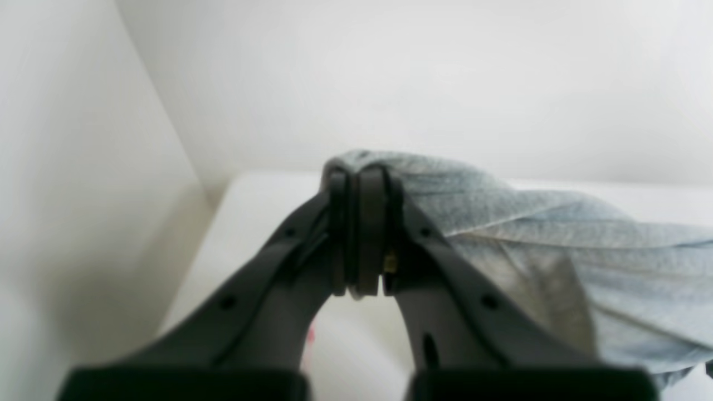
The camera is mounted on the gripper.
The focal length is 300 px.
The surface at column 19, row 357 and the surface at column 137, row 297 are 16.6 centimetres apart.
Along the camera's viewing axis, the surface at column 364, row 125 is 60.3 centimetres out.
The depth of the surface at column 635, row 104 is 52.8 centimetres.
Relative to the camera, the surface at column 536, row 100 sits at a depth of 54.4 centimetres.
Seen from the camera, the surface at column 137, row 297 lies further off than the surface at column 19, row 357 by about 15.1 centimetres.
